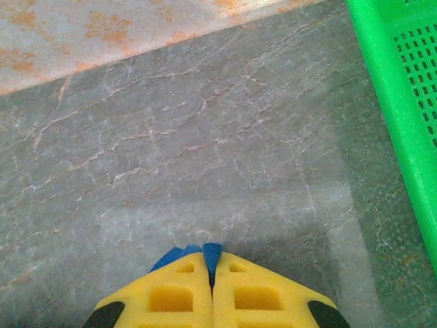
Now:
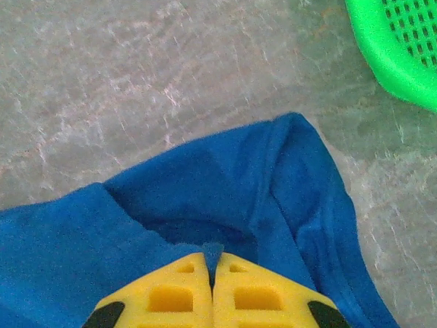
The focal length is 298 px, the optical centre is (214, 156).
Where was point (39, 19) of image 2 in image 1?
[99, 203]
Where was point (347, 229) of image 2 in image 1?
out of view
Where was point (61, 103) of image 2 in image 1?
hidden
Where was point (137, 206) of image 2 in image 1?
out of view
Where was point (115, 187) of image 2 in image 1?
out of view
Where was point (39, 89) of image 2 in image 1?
[94, 281]
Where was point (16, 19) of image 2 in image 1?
[77, 198]
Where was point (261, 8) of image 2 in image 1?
[333, 241]
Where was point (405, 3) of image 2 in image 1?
out of view
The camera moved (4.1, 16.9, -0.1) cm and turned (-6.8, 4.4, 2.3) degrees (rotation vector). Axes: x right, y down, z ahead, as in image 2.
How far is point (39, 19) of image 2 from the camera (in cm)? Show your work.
Same point in image 1: (99, 203)
Lens distortion: small
With the camera's turn undone = (99, 203) rotated by (6.8, -4.4, -2.3) degrees = (75, 173)
Shift in y = 173 - 19 = 154 px
Pixels from centre = 173 - 156 = 17 px
Depth = (focal length * move down - pixels from centre * move ahead) / shift = (298 * 16.9 - 17 * (-0.1)) / 154 = (5036.2 - (-1.7)) / 154 = 5037.9 / 154 = 32.7 cm
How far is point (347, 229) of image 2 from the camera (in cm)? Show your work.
Same point in image 1: out of view, so can't triangulate
Depth by eye ~ 21.7 cm
